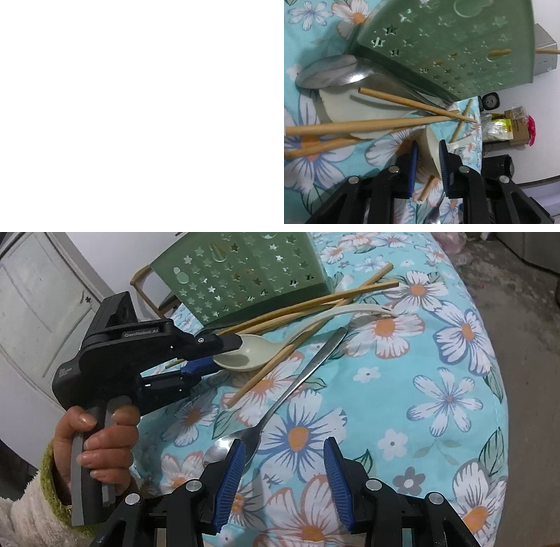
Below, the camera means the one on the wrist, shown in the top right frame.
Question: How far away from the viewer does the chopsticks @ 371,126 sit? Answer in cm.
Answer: 7.7 cm, roughly.

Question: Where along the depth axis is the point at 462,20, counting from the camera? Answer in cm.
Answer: That's 6.5 cm.

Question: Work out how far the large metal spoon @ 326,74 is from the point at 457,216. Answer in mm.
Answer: Close to 244 mm.

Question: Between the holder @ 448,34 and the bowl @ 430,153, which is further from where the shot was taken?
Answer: The bowl lies farther out.

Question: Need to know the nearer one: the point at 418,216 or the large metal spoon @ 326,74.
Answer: the large metal spoon @ 326,74

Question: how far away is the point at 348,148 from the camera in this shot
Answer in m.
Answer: It's 0.078 m away.

